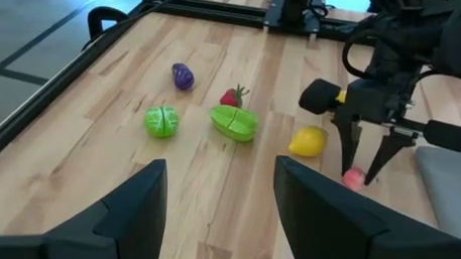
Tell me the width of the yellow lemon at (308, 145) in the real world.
About 46 millimeters

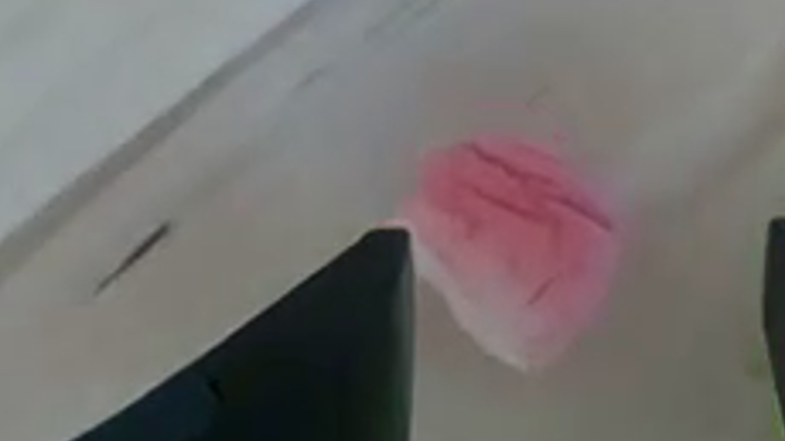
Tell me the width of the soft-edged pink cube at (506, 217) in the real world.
About 30 millimeters

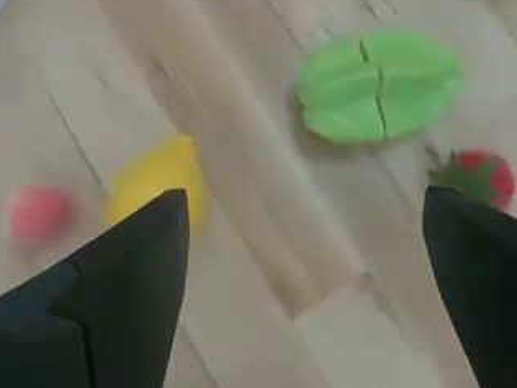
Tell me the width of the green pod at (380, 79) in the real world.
About 49 millimeters

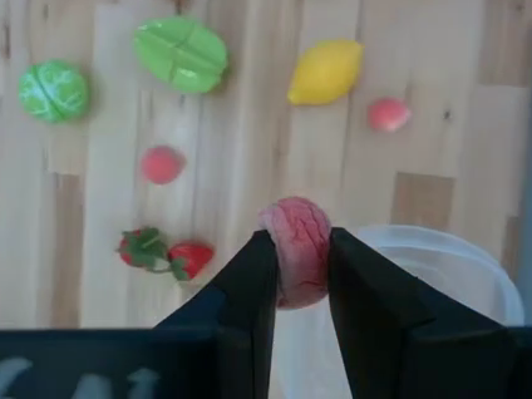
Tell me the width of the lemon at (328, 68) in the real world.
About 45 millimeters

